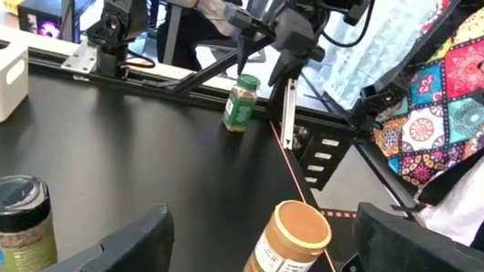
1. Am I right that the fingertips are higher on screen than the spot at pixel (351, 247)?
Yes.
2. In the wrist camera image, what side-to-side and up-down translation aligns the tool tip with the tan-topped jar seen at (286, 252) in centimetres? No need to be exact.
4 cm to the right / 11 cm down.
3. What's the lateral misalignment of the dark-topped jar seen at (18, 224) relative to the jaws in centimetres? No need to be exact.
17 cm to the left.
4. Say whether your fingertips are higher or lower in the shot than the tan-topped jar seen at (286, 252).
Higher.
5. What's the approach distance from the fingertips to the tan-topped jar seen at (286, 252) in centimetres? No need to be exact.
13 cm.
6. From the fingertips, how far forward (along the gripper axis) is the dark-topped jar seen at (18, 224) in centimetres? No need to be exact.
9 cm.
